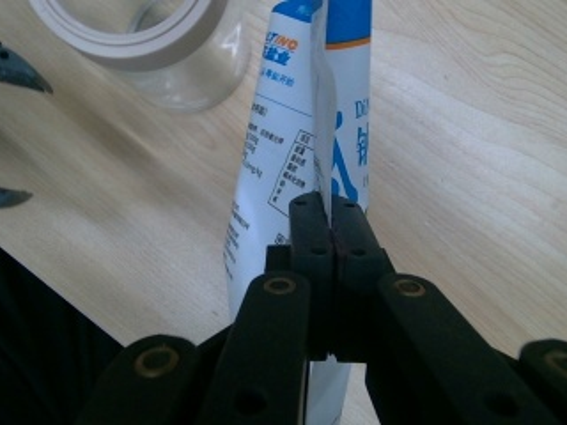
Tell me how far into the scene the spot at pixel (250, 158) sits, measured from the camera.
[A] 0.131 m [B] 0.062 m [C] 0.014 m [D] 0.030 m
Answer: [A] 0.131 m
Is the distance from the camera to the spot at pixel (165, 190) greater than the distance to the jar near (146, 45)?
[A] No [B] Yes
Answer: [B] Yes
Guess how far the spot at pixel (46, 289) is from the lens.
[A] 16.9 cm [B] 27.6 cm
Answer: [B] 27.6 cm
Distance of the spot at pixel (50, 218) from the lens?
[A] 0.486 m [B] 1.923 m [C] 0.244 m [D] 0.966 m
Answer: [C] 0.244 m
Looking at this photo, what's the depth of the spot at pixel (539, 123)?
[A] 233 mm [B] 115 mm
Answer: [A] 233 mm
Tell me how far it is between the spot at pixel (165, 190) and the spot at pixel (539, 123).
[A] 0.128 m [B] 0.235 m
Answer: [B] 0.235 m
